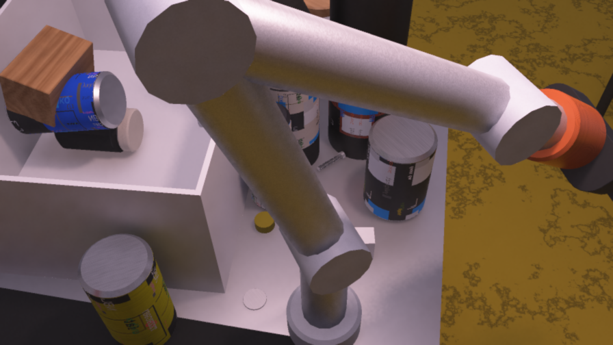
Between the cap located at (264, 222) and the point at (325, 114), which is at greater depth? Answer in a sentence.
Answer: Between the point at (325, 114) and the cap located at (264, 222), the one that lies farther from the camera is the point at (325, 114).
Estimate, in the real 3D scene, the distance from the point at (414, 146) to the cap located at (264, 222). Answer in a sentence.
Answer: The Euclidean distance from the point at (414, 146) to the cap located at (264, 222) measures 0.193 m.
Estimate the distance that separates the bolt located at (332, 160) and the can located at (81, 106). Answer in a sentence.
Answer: The direct distance between the bolt located at (332, 160) and the can located at (81, 106) works out to 0.303 m.
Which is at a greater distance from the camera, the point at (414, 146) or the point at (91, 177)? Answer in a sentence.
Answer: Of the point at (414, 146) and the point at (91, 177), the more distant from the viewpoint is the point at (91, 177).
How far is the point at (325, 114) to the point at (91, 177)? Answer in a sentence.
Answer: The real-world distance between the point at (325, 114) and the point at (91, 177) is approximately 0.317 m.
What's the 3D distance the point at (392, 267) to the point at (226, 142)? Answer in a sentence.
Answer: The segment joining the point at (392, 267) and the point at (226, 142) has a length of 0.366 m.
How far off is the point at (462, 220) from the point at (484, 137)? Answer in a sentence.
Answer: The 3D distance between the point at (484, 137) and the point at (462, 220) comes to 1.093 m.
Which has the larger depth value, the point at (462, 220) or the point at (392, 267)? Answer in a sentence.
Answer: Of the point at (462, 220) and the point at (392, 267), the one sitting further away is the point at (462, 220).
